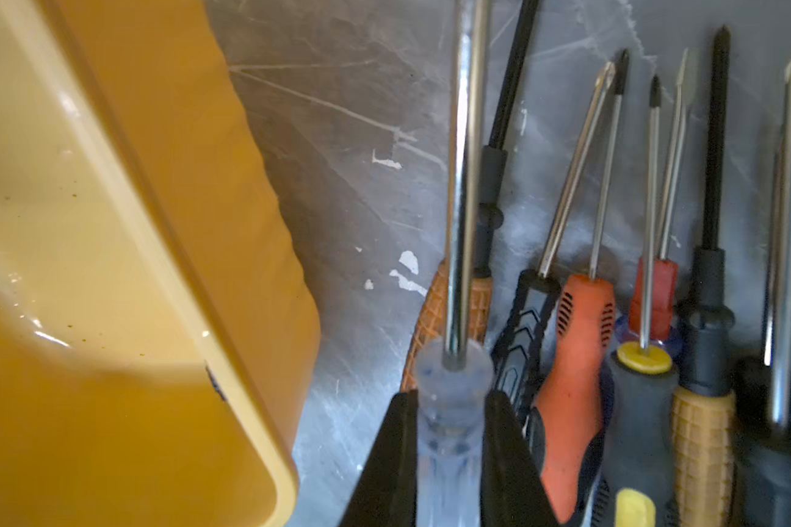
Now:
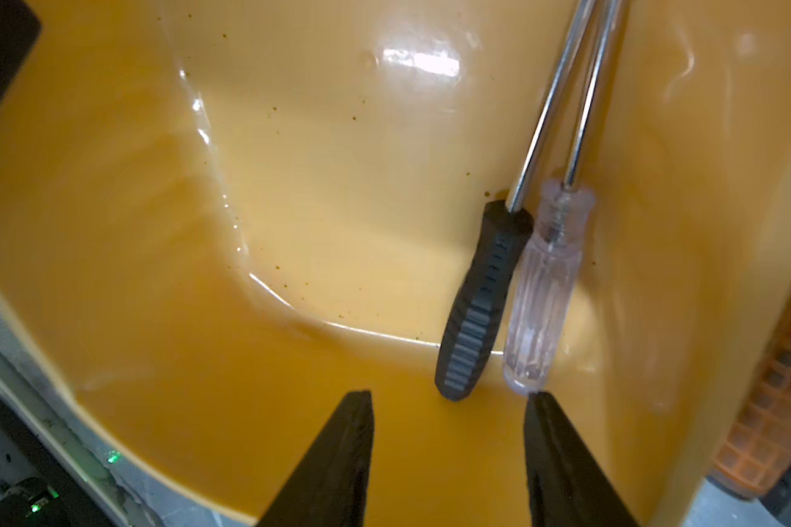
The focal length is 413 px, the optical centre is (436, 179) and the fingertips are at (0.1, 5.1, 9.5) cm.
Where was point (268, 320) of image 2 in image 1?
[73, 374]
